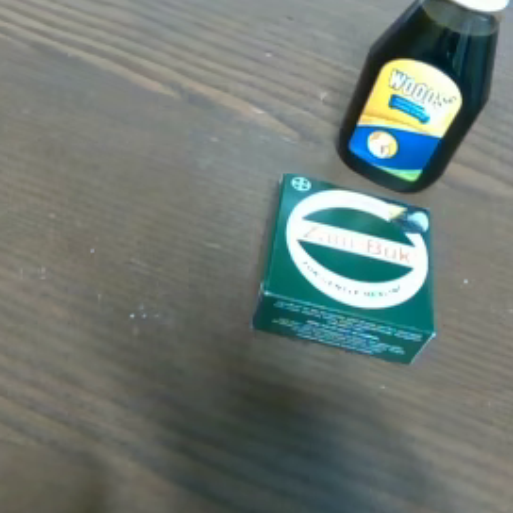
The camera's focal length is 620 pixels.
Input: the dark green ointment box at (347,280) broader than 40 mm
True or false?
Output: True.
